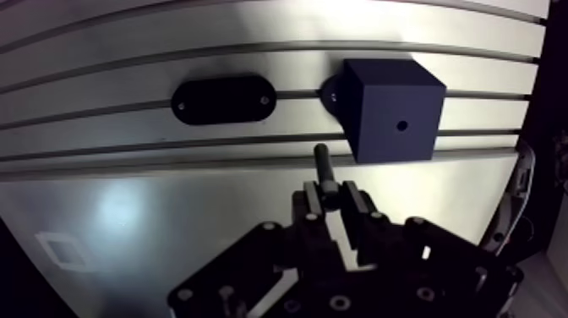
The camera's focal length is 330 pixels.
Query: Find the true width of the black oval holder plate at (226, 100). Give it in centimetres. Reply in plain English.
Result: Width-wise, the black oval holder plate at (226, 100) comes in at 4.3 cm.
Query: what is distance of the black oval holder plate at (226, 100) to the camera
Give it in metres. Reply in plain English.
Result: The black oval holder plate at (226, 100) is at a depth of 0.300 m.
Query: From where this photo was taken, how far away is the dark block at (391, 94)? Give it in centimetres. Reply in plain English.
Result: The distance between the lens and the dark block at (391, 94) is 24.1 cm.
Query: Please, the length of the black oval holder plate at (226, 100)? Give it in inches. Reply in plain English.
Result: In the real world, the longest dimension of the black oval holder plate at (226, 100) is about 4.1 in.
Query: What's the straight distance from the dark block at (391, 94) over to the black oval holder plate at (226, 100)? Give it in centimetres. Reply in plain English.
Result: From the dark block at (391, 94) to the black oval holder plate at (226, 100) it is 15.0 cm.
